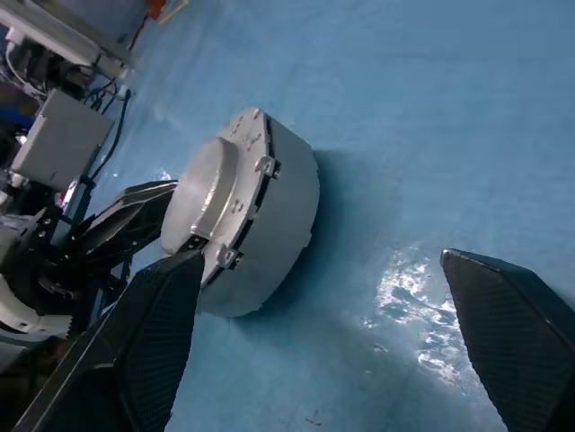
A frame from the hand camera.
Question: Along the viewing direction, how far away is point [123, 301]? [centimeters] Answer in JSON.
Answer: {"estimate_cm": 6.9}

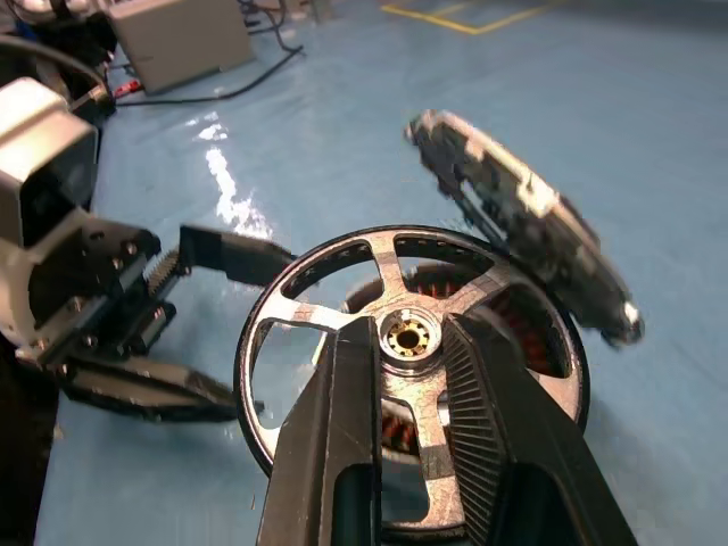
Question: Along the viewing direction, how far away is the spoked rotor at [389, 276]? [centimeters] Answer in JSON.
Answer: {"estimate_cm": 11.5}

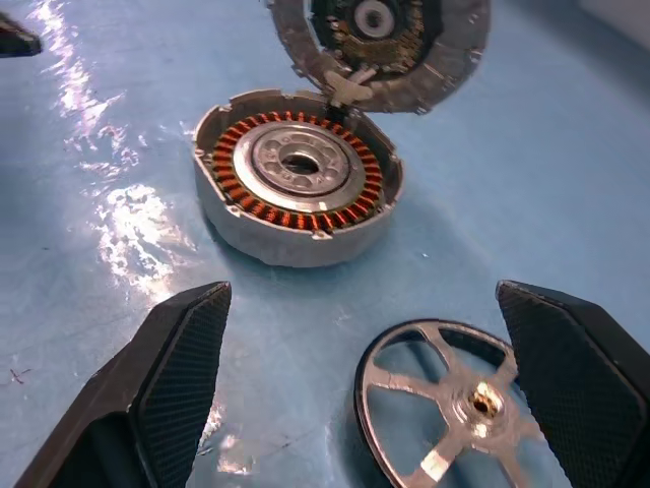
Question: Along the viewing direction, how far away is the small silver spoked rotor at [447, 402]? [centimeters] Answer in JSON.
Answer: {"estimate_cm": 14.0}

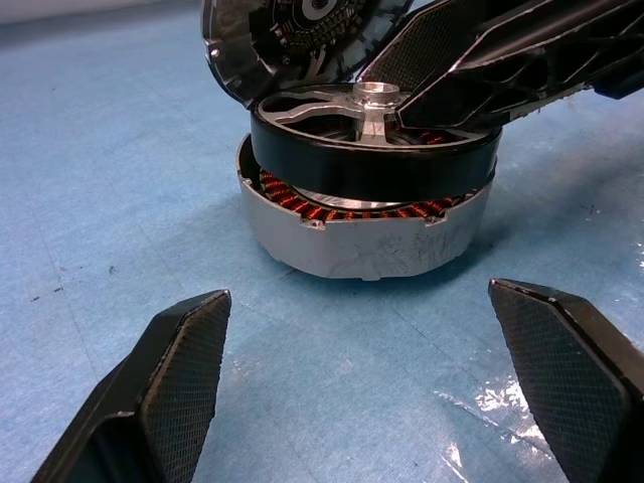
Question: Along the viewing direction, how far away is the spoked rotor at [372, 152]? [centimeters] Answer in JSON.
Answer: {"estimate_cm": 10.4}

